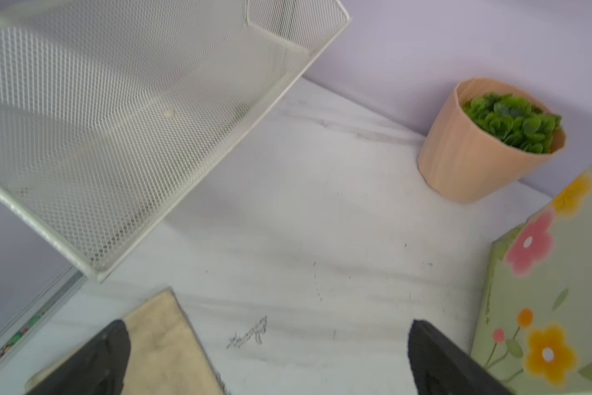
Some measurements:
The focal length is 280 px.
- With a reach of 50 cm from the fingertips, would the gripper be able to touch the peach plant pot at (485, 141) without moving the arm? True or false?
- True
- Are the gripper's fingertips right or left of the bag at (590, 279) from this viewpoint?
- Left
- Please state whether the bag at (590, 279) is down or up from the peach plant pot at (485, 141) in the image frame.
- Down
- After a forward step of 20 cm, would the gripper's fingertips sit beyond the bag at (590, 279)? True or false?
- True
